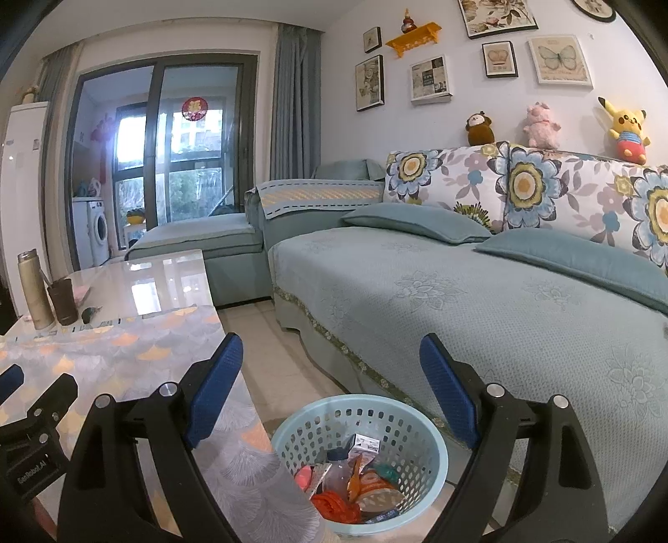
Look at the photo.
the depth at pixel 208,249? Approximately 1.12 m
For this image, determine the depth of pixel 225,108. Approximately 1.99 m
Find the distance between pixel 305,263 and the camera. Approximately 0.80 m
If you measured from the camera, would pixel 315,429 or pixel 251,135 be closer? Pixel 315,429
